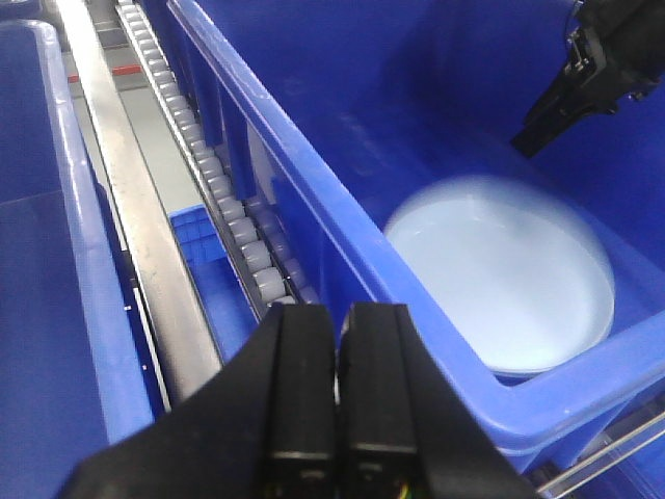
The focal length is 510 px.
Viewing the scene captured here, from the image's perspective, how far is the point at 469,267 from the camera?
1.446 feet

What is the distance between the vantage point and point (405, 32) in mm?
620

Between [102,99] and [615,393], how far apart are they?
0.489 metres

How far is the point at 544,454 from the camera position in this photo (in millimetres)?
291

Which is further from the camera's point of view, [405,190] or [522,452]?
[405,190]

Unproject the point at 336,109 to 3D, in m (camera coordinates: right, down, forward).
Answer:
(0.020, -0.146, 0.644)

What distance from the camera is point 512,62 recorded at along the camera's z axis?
1.826 ft

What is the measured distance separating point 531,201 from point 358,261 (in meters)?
0.347

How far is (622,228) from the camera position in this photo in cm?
49.5

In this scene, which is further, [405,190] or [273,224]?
[405,190]

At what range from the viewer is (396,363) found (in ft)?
0.305

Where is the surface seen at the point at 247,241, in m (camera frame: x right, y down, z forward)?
(-0.071, 0.015, 0.511)

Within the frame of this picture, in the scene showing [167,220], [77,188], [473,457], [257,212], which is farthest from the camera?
[257,212]

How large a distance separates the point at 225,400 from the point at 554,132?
39.7cm

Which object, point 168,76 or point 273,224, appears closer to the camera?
point 273,224

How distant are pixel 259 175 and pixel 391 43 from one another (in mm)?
282

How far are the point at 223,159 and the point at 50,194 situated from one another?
174 mm

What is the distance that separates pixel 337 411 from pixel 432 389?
0.017 meters

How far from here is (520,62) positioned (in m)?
0.547

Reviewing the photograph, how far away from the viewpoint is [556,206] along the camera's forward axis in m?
0.527

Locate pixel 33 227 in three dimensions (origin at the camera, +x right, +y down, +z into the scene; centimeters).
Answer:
(-25.6, 0.0, 46.6)

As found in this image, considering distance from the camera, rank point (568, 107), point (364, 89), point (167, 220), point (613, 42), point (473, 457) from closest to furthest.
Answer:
point (473, 457), point (613, 42), point (568, 107), point (167, 220), point (364, 89)

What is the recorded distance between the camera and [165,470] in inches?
2.46
